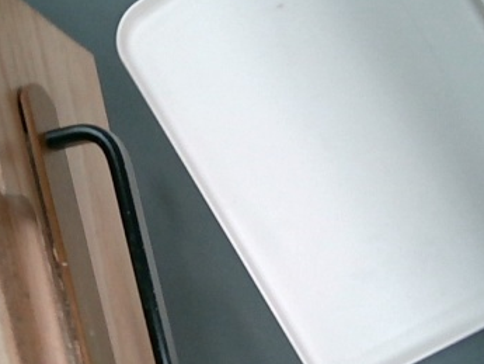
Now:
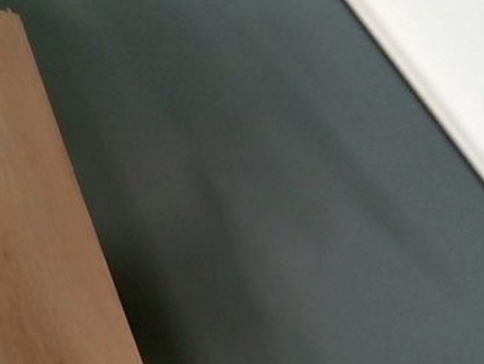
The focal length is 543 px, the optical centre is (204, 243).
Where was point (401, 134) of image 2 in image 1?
[179, 200]
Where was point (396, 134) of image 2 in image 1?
[175, 200]
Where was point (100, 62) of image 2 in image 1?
out of view
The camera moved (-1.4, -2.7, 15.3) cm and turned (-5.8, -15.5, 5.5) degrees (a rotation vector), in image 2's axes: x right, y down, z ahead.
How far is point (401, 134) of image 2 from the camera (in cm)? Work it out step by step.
Match in image 1: (179, 200)
Lens distortion: small
Without the rotation = (179, 200) rotated by (5.8, 15.5, -5.5) degrees = (322, 138)
Shift in x = 322 - 401 = -79 px
Pixels from centre = 322 - 204 = 118 px
Depth = (focal length × move right - pixels from centre × move ahead) / shift = (543 × (-1.4) - 118 × 15.3) / (-79) = (-760.2 - 1805.4) / (-79) = -2565.6 / (-79) = 32.5 cm
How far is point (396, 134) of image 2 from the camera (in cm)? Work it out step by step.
Match in image 1: (175, 200)
Lens distortion: small
Without the rotation = (175, 200) rotated by (5.8, 15.5, -5.5) degrees = (317, 138)
Shift in x = 317 - 396 = -79 px
Pixels from centre = 317 - 204 = 113 px
Depth = (focal length × move right - pixels from centre × move ahead) / shift = (543 × (-1.4) - 113 × 15.3) / (-79) = (-760.2 - 1728.9) / (-79) = -2489.1 / (-79) = 31.5 cm
